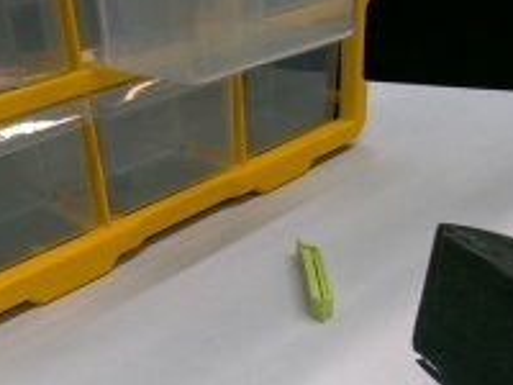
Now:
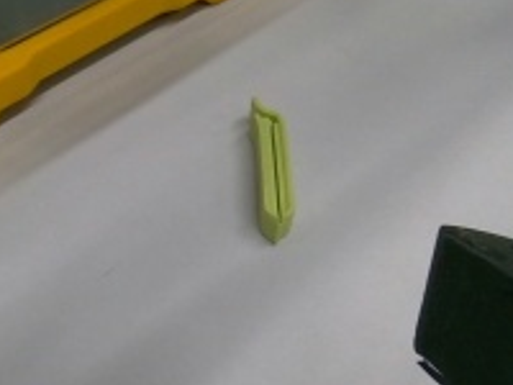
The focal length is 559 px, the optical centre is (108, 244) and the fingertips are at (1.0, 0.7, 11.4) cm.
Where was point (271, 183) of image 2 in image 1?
[314, 281]
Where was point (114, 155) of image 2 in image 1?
[201, 279]
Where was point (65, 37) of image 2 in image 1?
[163, 209]
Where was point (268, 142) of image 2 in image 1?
[310, 261]
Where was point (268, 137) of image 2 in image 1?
[309, 259]
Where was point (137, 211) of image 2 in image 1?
[220, 309]
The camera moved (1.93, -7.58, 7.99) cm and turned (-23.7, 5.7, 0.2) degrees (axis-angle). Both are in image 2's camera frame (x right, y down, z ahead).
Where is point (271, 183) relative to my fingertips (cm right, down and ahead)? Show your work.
Match in image 1: (314, 281)
Lens distortion: small
Without the rotation = (314, 281) rotated by (23.7, -5.7, -0.2) degrees = (262, 43)
Shift in y = 43 - 183 = -140 px
Pixels from centre = 43 - 244 = -201 px
Depth = (focal length * move down - pixels from centre * move ahead) / shift = (559 * (-7.58) - (-201) * 7.99) / (-140) = (-4237.22 - (-1605.99)) / (-140) = -2631.23 / (-140) = 18.8 cm
Right of the camera = (x - centre x) * depth / focal length = (271 - 108) * 18.8 / 559 = 5.5 cm
Down from the camera = (y - centre y) * depth / focal length = (183 - 244) * 18.8 / 559 = -2.1 cm
From the fingertips = (right, down, depth) - fingertips = (5.5, -2.1, 18.8) - (1.0, 0.7, 11.4) = (4.5, -2.8, 7.4) cm
Is that point where the fingertips would close? no
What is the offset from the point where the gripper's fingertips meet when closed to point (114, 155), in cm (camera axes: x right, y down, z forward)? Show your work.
Match in image 1: (201, 279)
Lens distortion: small
Without the rotation = (201, 279) rotated by (23.7, -5.7, -0.2) degrees = (148, 40)
Shift in y = 40 - 155 = -115 px
Pixels from centre = 40 - 244 = -204 px
Depth = (focal length * move down - pixels from centre * move ahead) / shift = (559 * (-7.58) - (-204) * 7.99) / (-115) = (-4237.22 - (-1629.96)) / (-115) = -2607.26 / (-115) = 22.7 cm
Right of the camera = (x - centre x) * depth / focal length = (114 - 108) * 22.7 / 559 = 0.2 cm
Down from the camera = (y - centre y) * depth / focal length = (155 - 244) * 22.7 / 559 = -3.6 cm
From the fingertips = (right, down, depth) - fingertips = (0.2, -3.6, 22.7) - (1.0, 0.7, 11.4) = (-0.8, -4.3, 11.3) cm
Is that point where the fingertips would close? no
